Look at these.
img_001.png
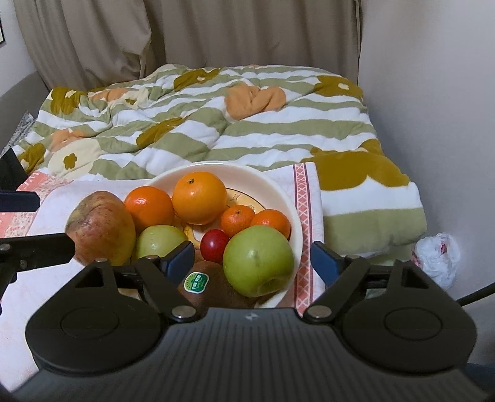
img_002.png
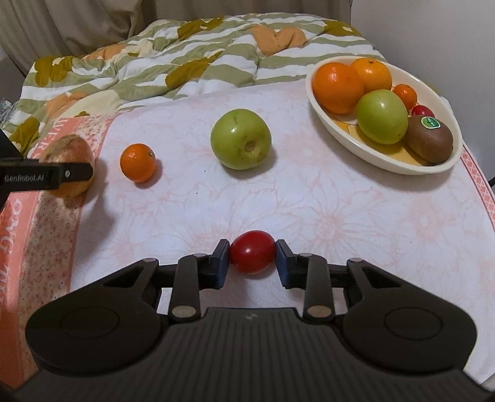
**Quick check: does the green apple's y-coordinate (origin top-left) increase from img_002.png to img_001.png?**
yes

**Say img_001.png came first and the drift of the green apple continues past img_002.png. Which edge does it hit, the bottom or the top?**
the top

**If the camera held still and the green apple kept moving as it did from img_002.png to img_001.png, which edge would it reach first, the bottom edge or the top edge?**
the bottom edge

